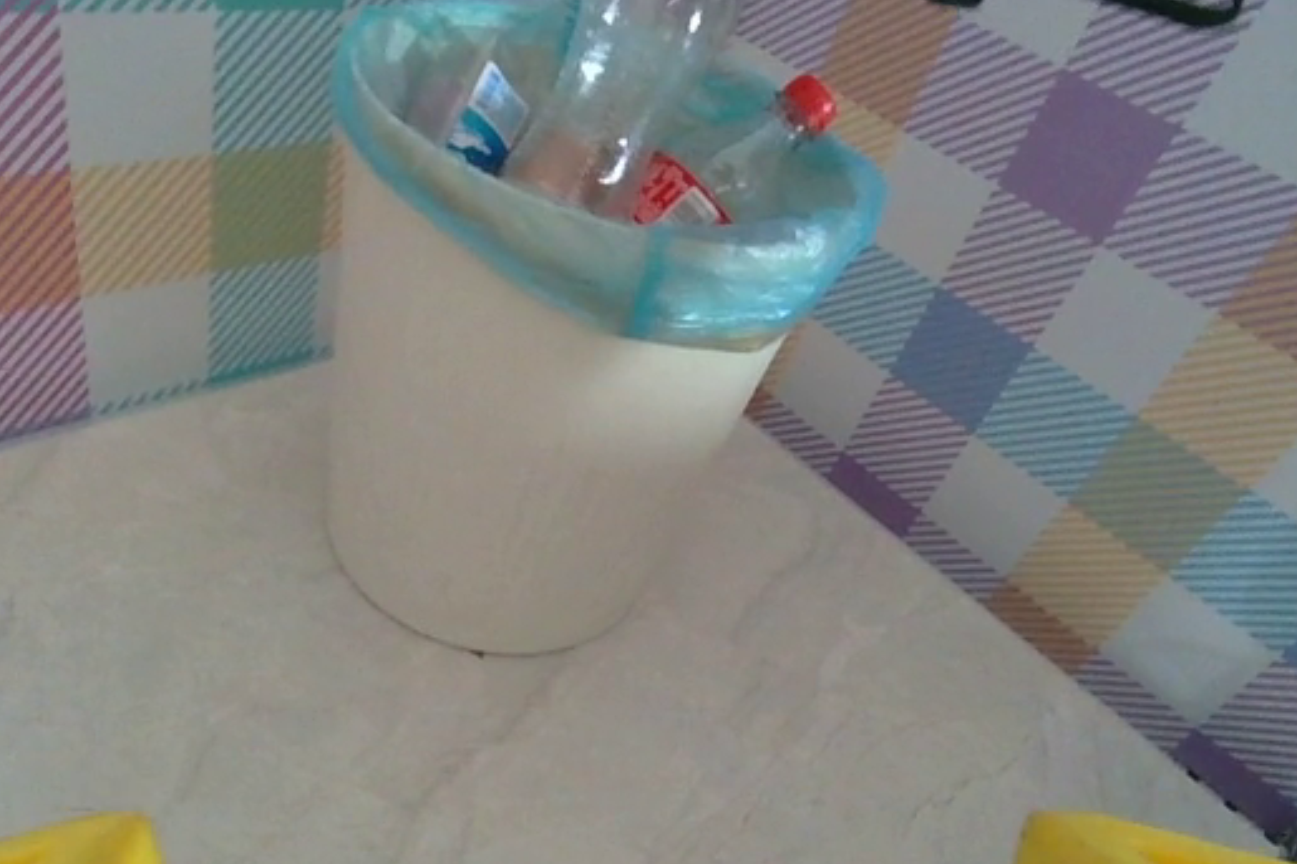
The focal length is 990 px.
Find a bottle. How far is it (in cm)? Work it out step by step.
Location: (653, 11)
Edge pixels: (570, 54), (674, 106)
Apparent size = √((674 − 570)² + (106 − 54)²) = 116 px
Actual size ≈ 6.8 cm
Distance = focal length × actual size / apparent size = 990 × 6.8 / 116 = 58.0 cm
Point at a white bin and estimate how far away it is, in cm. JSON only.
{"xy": [520, 452], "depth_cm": 48.1}
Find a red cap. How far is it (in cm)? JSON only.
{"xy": [804, 91], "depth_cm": 51.7}
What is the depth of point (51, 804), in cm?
46.6
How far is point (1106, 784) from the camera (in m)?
0.661
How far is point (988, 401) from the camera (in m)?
0.786
